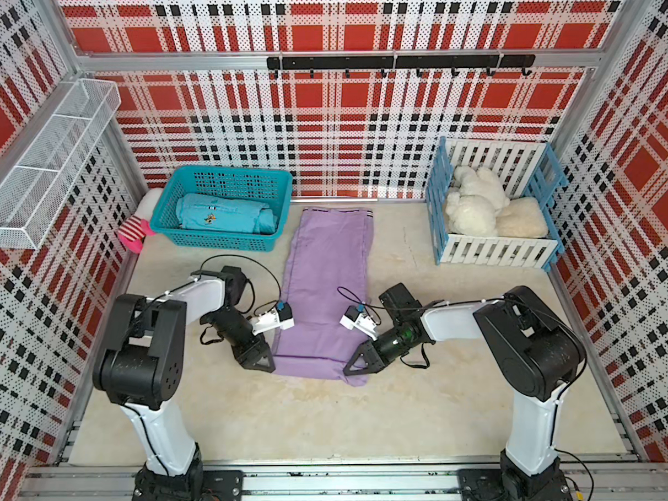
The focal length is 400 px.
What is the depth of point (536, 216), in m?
1.089
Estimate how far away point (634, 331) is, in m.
0.863
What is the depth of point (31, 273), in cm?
79.8
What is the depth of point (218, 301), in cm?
70.7
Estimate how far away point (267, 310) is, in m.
0.844
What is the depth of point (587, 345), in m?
0.988
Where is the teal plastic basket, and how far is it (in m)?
(197, 210), 1.102 m
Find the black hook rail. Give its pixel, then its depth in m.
(491, 63), 0.902 m
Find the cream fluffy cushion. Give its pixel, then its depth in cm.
(523, 219), 106.8 cm
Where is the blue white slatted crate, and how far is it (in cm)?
(489, 200), 104.0 cm
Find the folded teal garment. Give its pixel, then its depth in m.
(193, 211), 1.106 m
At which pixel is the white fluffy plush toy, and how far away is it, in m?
(472, 210), 0.981 m
